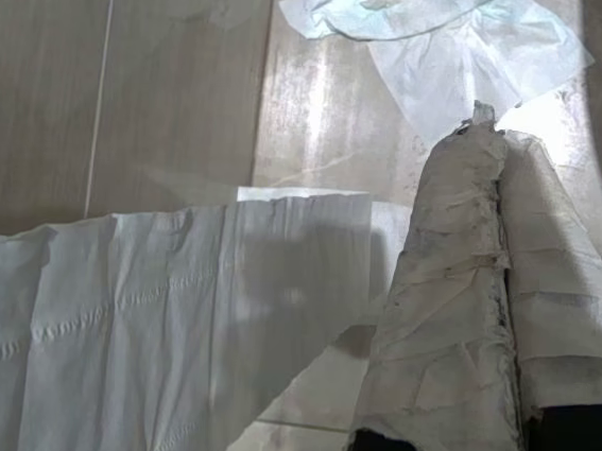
(1) Compute the depth of the crumpled tissue at (420, 7) in camera coordinates.
A) 95.0 cm
B) 37.2 cm
C) 59.4 cm
Solution: C
(2) What depth does the camera see the surface at (350, 179) at?
A) 114.7 cm
B) 385.1 cm
C) 62.6 cm
D) 210.2 cm
Solution: C
(3) Work out how far the crumpled tissue at (420, 7) is from the surface at (183, 172).
A) 37.3 cm
B) 74.6 cm
C) 26.4 cm
D) 52.7 cm
Solution: C
(4) Guess how far the surface at (267, 308) is from the lens.
A) 19.8 cm
B) 33.4 cm
Solution: B
(5) Depth estimate for the surface at (183, 172), please.
A) 29.8 cm
B) 131.9 cm
C) 80.3 cm
D) 48.9 cm
Solution: D
(6) Estimate depth: the surface at (230, 299).
A) 7.2 cm
B) 28.2 cm
C) 14.3 cm
Solution: B
(7) Depth-wise, the surface at (78, 125) or the surface at (600, 188): which comes first?
A) the surface at (78, 125)
B) the surface at (600, 188)
Solution: A
(8) If I'm looking through this camera, how far away is the surface at (114, 331)?
A) 19.1 cm
B) 11.1 cm
Solution: A
